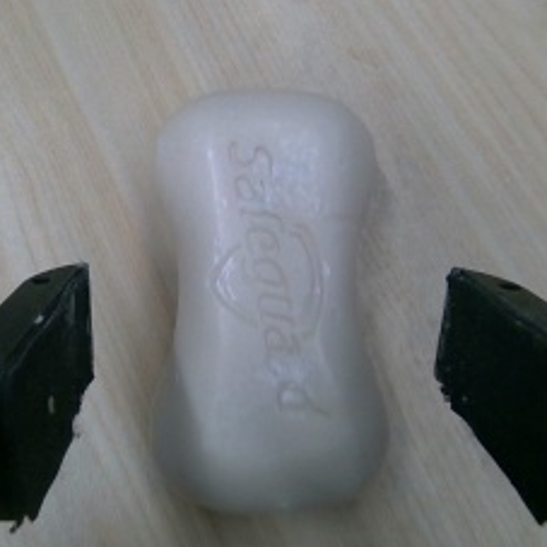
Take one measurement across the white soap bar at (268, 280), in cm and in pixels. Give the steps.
Real span ~ 9.0 cm
Edge pixels: (268, 92), (268, 509)
Apparent span = 509 - 92 = 417 px
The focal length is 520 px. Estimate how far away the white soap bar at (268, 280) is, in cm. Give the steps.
Distance = focal length * real span / apparent span = 520 * 9.0 / 417 = 11.2 cm
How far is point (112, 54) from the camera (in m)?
0.15
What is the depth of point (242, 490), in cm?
10.8
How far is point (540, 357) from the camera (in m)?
0.07
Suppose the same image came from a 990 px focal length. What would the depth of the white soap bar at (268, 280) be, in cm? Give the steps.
Distance = focal length * real span / apparent span = 990 * 9.0 / 417 = 21.4 cm
